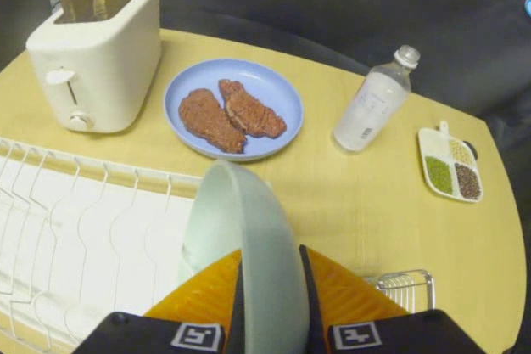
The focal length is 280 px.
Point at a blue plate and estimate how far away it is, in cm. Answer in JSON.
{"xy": [267, 86], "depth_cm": 45.5}
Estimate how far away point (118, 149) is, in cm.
32.8
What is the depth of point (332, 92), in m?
0.508
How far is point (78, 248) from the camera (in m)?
0.227
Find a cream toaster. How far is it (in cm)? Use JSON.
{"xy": [93, 56], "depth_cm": 23.6}
